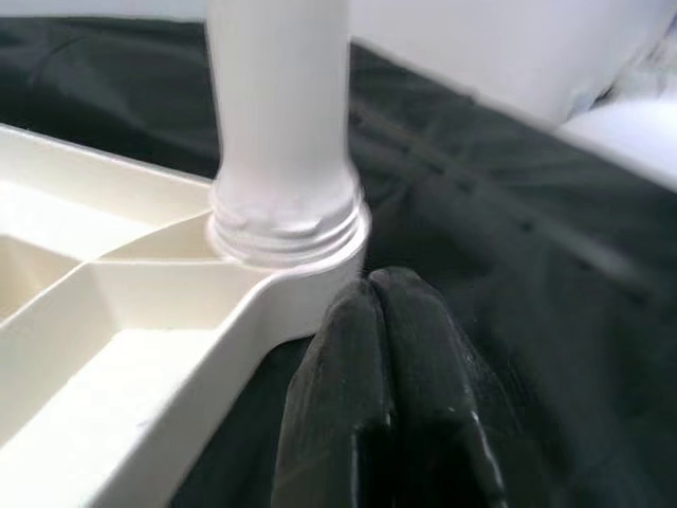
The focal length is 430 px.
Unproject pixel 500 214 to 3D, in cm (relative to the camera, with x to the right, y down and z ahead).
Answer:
(7.8, -1.6, 20.4)

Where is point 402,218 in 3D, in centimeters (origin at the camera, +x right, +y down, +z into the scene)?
(2.9, -1.4, 19.5)

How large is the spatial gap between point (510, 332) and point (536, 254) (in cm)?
5.3

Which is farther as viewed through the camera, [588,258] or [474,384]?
[588,258]

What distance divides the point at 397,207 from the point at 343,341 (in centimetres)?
14.3

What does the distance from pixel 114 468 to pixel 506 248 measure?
0.157 meters

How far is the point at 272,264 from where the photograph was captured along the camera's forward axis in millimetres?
162

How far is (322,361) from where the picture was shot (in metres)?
0.066

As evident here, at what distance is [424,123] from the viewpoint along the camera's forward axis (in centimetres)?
29.9

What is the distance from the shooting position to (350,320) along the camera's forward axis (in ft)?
0.225

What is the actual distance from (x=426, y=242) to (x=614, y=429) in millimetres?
91

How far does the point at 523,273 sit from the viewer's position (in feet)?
0.550

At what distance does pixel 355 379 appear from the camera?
0.194 feet

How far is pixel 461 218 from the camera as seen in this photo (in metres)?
0.198

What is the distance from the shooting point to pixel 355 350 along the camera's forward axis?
2.47 inches

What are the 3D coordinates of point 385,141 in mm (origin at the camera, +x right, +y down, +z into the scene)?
(30, -67, 268)

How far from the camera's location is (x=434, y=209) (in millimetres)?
203

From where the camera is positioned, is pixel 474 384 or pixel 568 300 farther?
pixel 568 300

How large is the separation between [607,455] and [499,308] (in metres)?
0.053

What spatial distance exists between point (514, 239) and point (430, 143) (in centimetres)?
10.8
